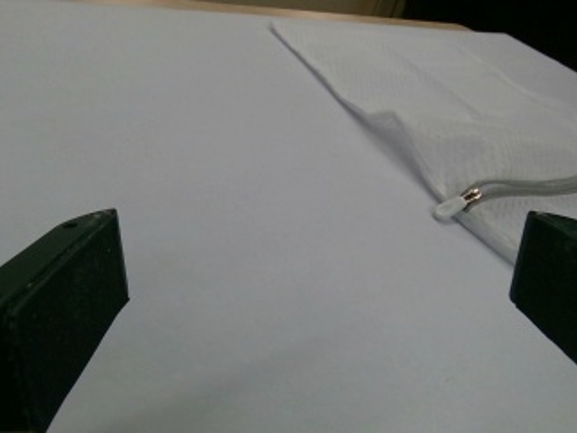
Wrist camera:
### Identify the one closer to the camera: the spot at (x=208, y=318) or the spot at (x=338, y=152).
The spot at (x=208, y=318) is the nearer one.

### I want to know how far the spot at (x=442, y=136) is from the camera.
13.2 inches.

### How far back from the lens is the spot at (x=348, y=278)?
About 8.0 inches.

